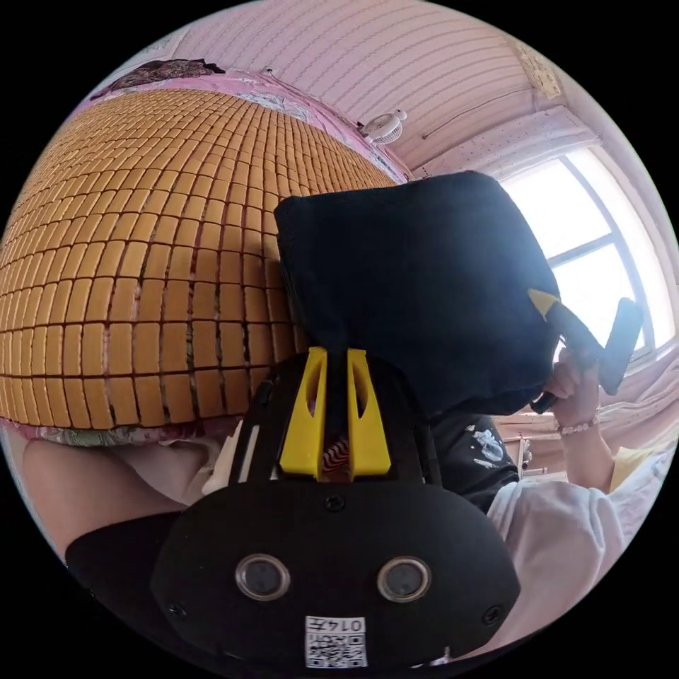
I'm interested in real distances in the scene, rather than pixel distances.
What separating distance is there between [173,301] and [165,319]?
0.019 metres

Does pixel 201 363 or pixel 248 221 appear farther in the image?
pixel 248 221

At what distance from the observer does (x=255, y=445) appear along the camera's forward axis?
64mm

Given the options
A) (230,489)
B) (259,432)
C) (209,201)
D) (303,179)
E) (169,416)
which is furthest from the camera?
(303,179)

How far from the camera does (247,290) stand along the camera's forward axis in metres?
0.196

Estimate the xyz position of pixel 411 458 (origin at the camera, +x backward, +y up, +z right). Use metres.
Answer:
(-0.062, -0.040, 0.025)

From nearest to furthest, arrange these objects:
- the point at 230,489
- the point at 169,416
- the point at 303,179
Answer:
the point at 230,489 → the point at 169,416 → the point at 303,179

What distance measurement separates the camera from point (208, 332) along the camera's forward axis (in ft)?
0.525

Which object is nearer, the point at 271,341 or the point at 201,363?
the point at 201,363

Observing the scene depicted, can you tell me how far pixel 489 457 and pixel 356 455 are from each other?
1.173 feet

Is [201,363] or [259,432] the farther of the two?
[201,363]

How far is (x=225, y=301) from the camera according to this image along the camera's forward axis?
178 mm

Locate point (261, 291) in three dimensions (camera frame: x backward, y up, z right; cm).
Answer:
(-20.6, 6.1, -8.9)

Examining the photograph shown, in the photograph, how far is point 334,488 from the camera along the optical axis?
0.049 m

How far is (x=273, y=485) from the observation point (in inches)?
1.90

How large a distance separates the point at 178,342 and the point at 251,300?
87 mm

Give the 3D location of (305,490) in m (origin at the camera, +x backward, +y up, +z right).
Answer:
(-0.048, -0.042, -0.010)

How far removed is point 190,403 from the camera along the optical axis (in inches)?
5.49

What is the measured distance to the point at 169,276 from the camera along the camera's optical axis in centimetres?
14.0

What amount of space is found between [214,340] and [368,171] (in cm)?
84.8

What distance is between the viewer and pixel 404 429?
7.2cm

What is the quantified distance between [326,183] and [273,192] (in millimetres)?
204

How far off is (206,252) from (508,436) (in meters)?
2.060
